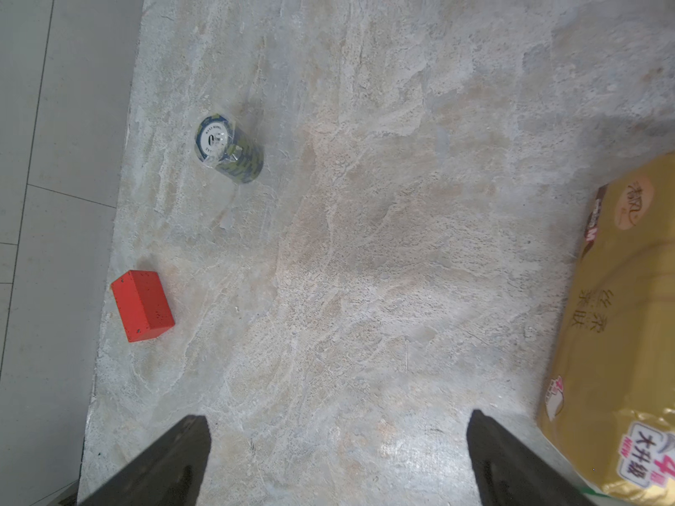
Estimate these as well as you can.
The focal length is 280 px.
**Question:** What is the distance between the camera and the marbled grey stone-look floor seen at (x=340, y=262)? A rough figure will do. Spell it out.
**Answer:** Twenty-four centimetres

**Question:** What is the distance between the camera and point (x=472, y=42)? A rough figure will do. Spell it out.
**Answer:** Twenty-two centimetres

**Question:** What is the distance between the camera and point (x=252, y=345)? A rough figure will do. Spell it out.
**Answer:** Twenty-five centimetres

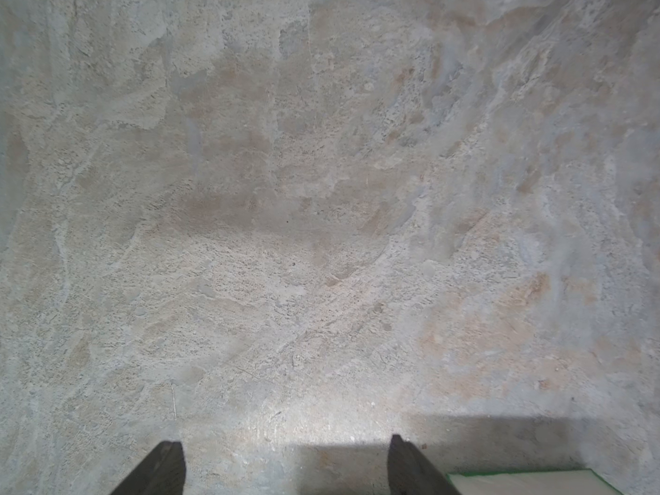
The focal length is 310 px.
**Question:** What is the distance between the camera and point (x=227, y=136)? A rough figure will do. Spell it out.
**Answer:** Nineteen centimetres

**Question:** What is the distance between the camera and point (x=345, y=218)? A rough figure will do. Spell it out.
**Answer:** Twenty centimetres

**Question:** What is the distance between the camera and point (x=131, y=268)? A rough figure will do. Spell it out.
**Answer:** Nineteen centimetres

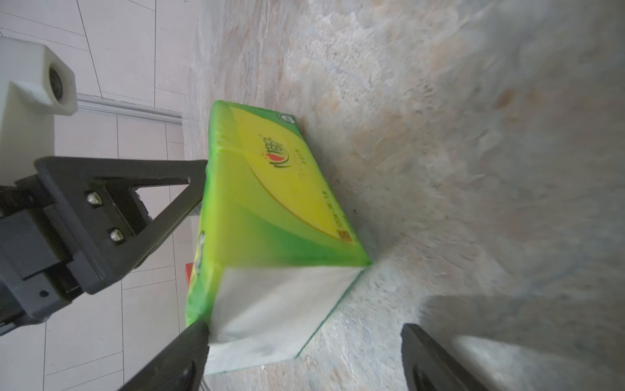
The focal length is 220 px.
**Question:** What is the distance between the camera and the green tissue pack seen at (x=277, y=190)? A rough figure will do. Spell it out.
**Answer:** Eleven centimetres

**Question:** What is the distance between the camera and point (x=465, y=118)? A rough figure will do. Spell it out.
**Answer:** Eight centimetres

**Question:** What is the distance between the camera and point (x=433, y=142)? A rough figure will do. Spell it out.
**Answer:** Nine centimetres

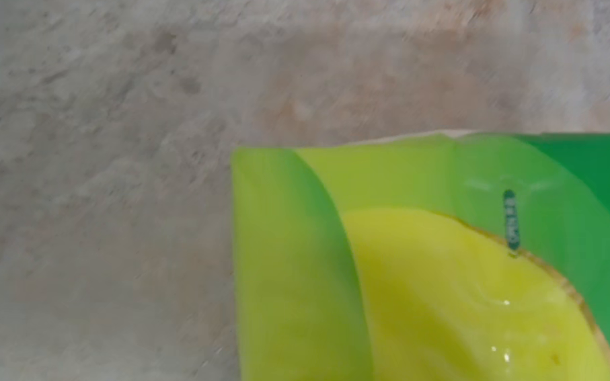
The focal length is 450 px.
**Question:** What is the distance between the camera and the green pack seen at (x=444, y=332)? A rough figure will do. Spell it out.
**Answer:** Eight centimetres

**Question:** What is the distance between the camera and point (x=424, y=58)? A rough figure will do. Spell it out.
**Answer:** Fourteen centimetres

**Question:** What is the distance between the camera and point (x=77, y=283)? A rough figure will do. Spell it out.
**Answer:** Fourteen centimetres

